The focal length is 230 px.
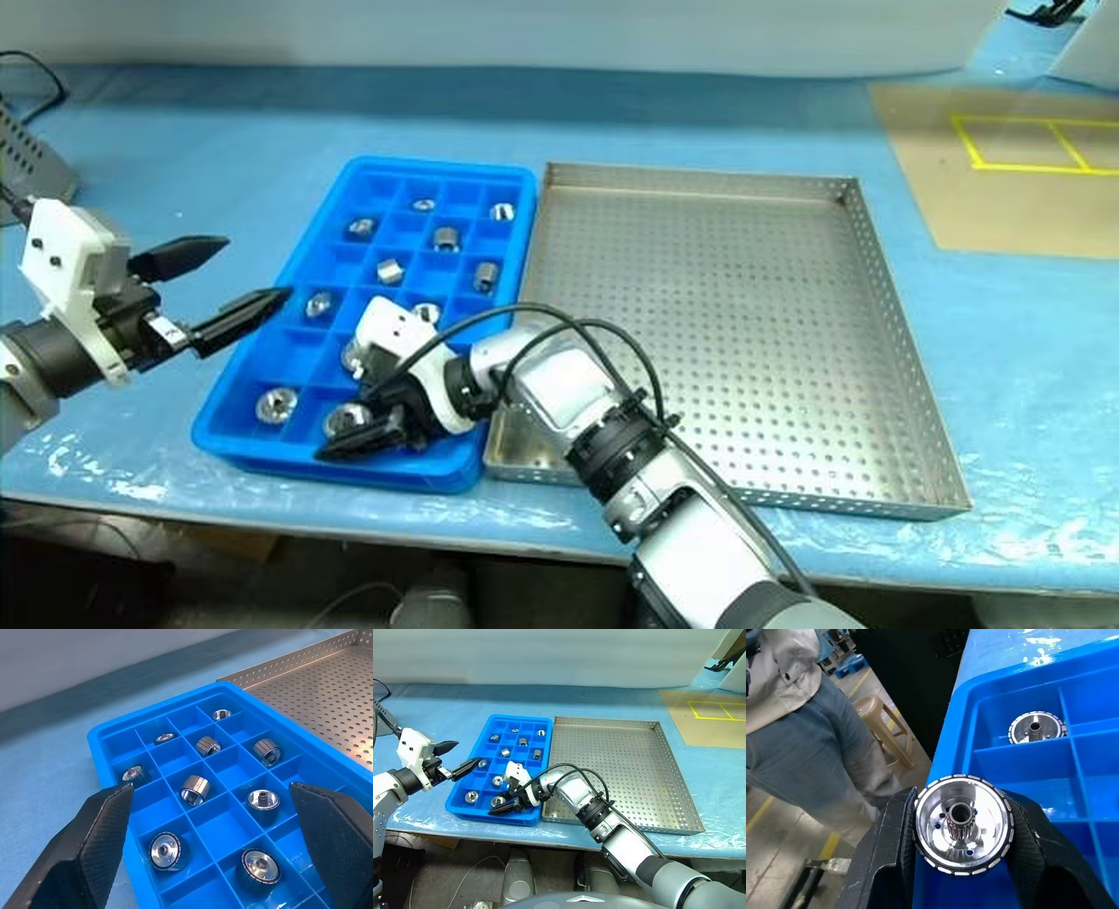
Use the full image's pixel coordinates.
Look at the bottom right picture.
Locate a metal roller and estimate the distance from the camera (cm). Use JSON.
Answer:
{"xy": [961, 832], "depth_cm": 7.9}

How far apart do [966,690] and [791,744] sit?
415mm

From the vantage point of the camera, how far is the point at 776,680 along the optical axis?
0.419 m

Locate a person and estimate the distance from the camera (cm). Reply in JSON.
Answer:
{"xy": [811, 734], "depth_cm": 47.5}

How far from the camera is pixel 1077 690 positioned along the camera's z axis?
0.474ft

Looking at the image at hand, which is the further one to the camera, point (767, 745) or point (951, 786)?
point (767, 745)

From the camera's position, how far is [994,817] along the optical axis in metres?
0.081

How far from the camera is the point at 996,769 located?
5.61 inches

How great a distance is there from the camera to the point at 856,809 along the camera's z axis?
0.652 m

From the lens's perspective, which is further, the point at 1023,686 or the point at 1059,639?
the point at 1059,639

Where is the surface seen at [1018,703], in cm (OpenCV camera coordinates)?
(6.2, -4.8, 16.0)

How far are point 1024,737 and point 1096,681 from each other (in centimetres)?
5.4

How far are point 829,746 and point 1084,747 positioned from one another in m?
0.518

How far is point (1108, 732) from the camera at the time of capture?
0.114 meters

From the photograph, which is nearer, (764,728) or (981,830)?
(981,830)

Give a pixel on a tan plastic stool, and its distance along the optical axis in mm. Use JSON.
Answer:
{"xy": [881, 723], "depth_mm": 1014}

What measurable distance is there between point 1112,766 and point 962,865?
0.352ft

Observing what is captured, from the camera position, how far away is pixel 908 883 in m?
0.067

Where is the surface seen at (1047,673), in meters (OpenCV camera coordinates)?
(0.075, -0.063, 0.144)

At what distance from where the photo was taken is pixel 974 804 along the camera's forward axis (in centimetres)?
8.8
